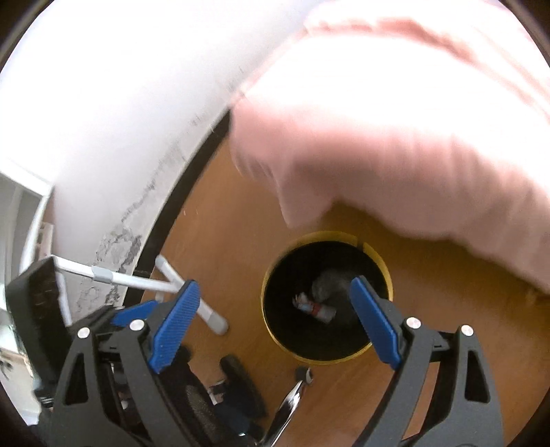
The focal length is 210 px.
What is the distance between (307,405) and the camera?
47.6 centimetres

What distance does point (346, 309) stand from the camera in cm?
50.4

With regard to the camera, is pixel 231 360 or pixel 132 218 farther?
pixel 132 218

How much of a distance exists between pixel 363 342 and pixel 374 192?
278 mm

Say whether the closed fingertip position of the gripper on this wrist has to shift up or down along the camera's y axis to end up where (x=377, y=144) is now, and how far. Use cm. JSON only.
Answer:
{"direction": "up", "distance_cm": 12.8}

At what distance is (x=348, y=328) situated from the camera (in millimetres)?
482

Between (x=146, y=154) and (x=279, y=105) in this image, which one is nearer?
(x=279, y=105)

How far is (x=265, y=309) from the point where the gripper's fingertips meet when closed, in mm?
291

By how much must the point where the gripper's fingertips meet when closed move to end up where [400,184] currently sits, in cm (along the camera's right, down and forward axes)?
(14.6, -8.6, 9.1)

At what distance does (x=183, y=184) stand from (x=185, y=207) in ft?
0.372

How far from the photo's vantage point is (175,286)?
728mm

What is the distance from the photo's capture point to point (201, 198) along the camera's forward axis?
36.76 inches

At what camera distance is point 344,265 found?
20.56 inches

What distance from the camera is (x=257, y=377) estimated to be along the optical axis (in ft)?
1.874

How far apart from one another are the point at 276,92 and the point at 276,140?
10.8 cm

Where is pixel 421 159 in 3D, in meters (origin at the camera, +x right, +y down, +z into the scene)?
(0.159, -0.073, 0.184)

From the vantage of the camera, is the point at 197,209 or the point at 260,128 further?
the point at 197,209

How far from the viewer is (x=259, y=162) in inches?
13.52

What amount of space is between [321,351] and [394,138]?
0.400 m

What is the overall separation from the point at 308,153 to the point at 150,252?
0.942 m

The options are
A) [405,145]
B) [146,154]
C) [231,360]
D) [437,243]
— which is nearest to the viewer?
[405,145]

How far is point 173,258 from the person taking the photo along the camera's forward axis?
89.2 cm

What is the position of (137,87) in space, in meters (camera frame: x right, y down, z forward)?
(-0.551, -0.546, 0.561)

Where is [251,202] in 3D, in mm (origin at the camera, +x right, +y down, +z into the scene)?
(-97, -91, 803)

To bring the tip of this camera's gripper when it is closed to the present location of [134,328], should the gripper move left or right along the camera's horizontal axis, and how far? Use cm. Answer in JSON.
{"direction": "left", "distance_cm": 5.9}

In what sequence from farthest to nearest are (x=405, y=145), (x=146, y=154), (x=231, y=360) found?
(x=146, y=154)
(x=231, y=360)
(x=405, y=145)

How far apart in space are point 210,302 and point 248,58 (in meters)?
1.217
